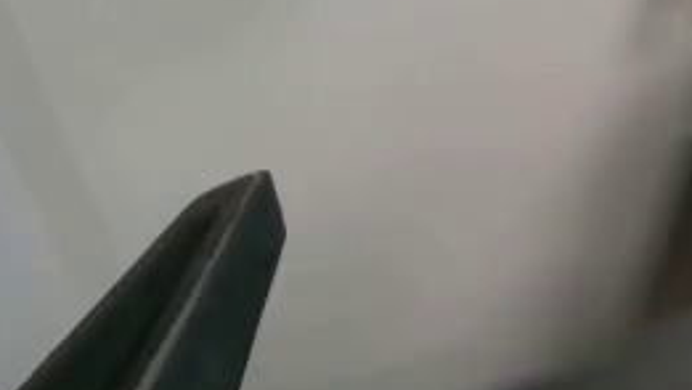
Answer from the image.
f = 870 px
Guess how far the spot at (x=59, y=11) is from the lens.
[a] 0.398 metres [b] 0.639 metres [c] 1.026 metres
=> [a]
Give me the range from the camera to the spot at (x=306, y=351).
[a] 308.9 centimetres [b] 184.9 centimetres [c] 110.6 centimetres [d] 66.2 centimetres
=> [d]
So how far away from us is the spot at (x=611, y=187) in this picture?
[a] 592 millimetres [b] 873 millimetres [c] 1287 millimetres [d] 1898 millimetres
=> [a]
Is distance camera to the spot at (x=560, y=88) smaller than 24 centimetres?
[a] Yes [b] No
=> [b]
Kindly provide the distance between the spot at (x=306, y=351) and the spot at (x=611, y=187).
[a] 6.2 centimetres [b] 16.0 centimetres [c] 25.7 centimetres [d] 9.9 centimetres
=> [c]
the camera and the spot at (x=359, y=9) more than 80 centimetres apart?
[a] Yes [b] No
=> [b]
